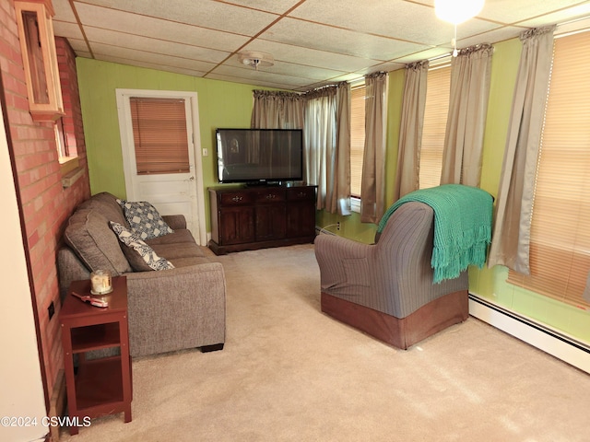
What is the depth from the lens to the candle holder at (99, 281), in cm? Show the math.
Edges: (100, 269), (100, 295)
Real size across the view ≈ 13.3 cm
Apparent size = 295 − 269 = 26 px
Focal length ≈ 370 px
Depth = focal length × real size ÷ apparent size = 370 × 13.3 ÷ 26 = 189.3 cm
